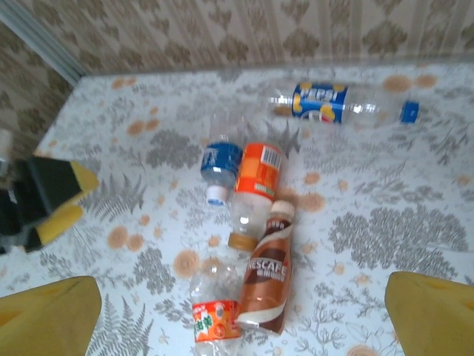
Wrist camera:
Prompt: How should the TCP move vertically in its camera image, up or down, to point straight at the orange label located at <215, 317>?
Response: The answer is down.

Prompt: What's the horizontal offset of the dark blue label located at <318, 101> from the tool tip in this view (centimeters)?
Response: Approximately 11.9 cm to the right.

Prompt: Test item: indicate whether the orange label located at <215, 317> is located left or right of the gripper.
Response: Left, no doubt.

Prompt: What about the white cap located at <218, 194>, within 60 cm of the jaw tips? Reply YES or NO.
Response: YES

